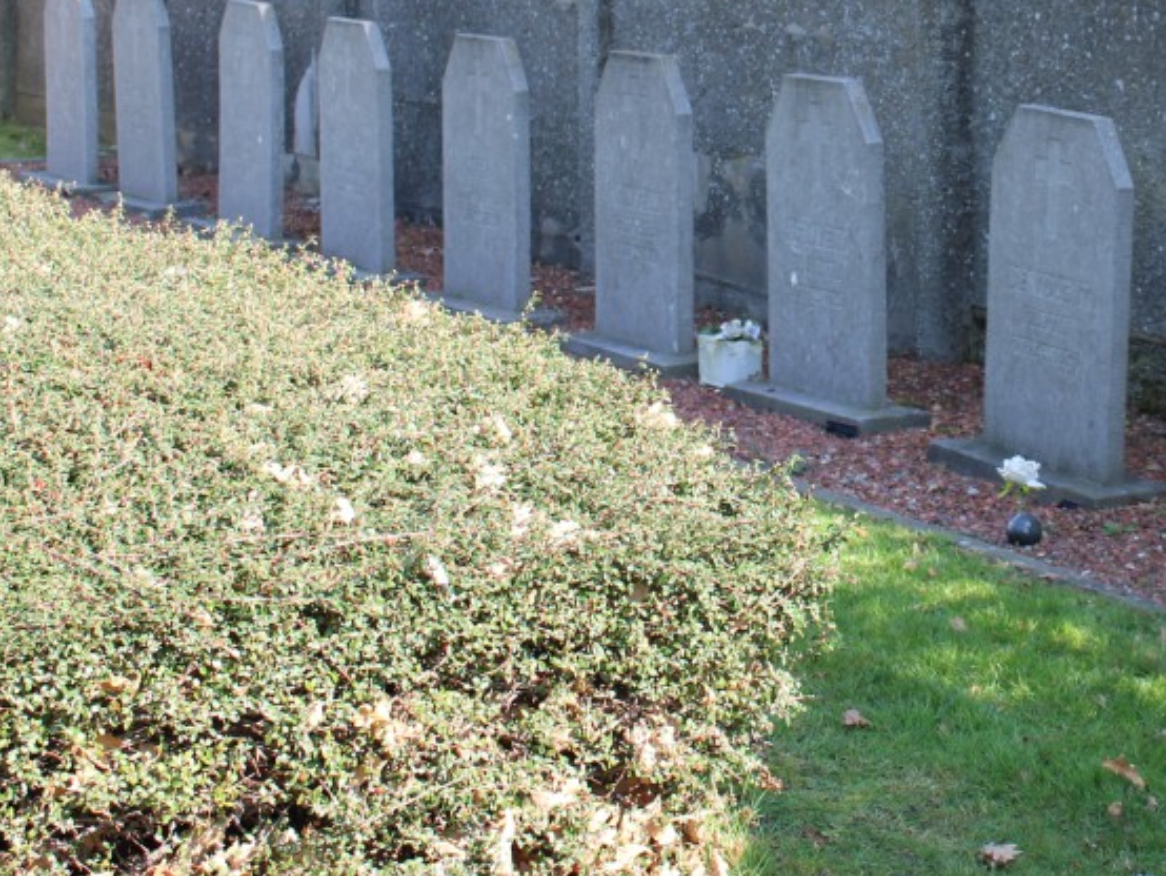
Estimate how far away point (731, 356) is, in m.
9.578
